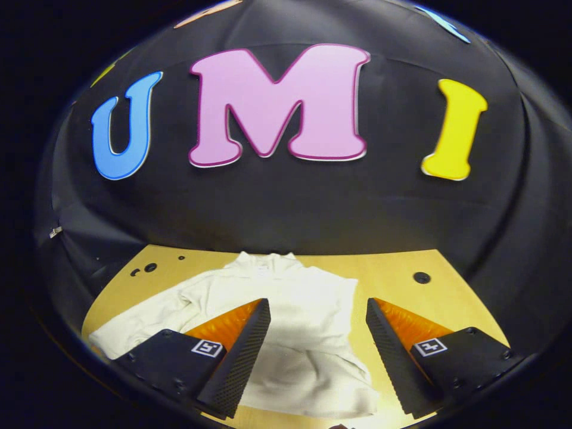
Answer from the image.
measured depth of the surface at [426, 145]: 31.9 cm.
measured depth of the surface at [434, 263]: 44.8 cm.
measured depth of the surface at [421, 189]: 38.5 cm.
